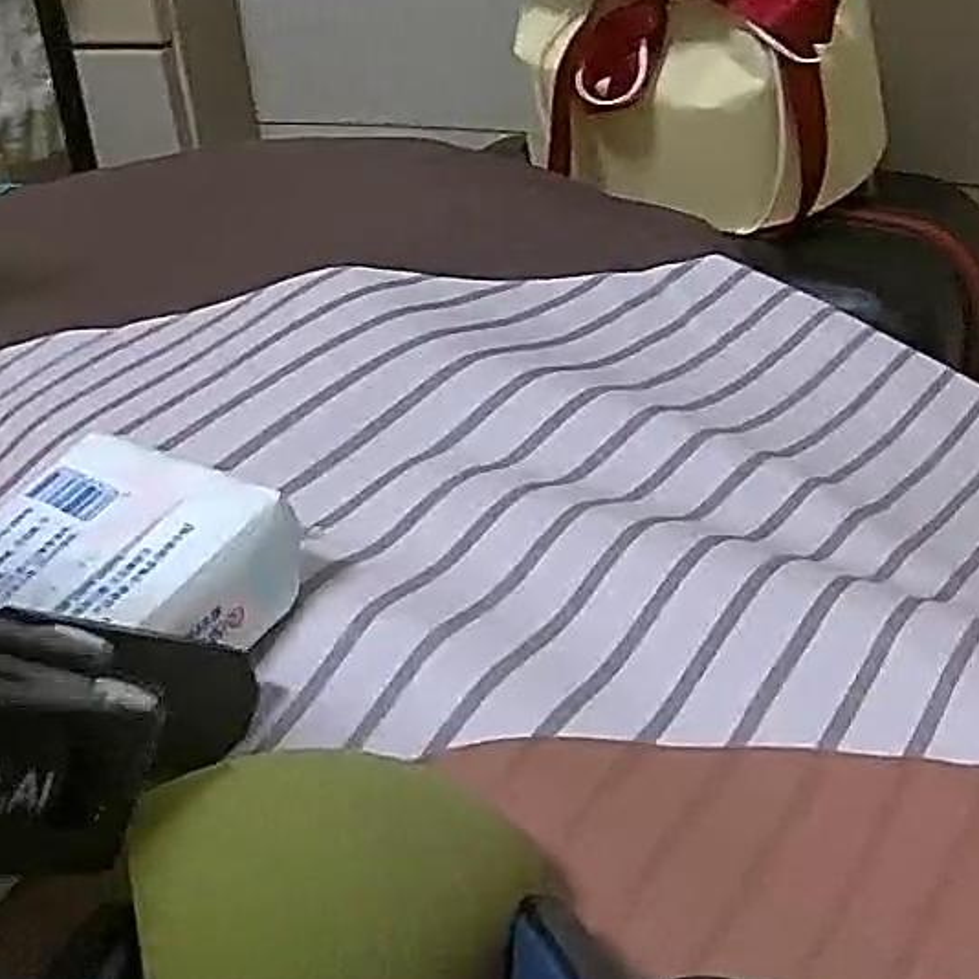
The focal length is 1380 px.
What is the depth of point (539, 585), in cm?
23.1
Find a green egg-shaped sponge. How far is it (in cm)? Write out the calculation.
Position in the image: (329, 901)
Edges: (140, 946), (527, 893)
Size in the image = sqrt((527 - 140)**2 + (946 - 893)**2) = 391 px
Real size ~ 4.1 cm
Distance from the camera = focal length * real size / size in the image = 1380 * 4.1 / 391 = 14.5 cm
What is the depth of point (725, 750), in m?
0.195
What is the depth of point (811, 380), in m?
0.318
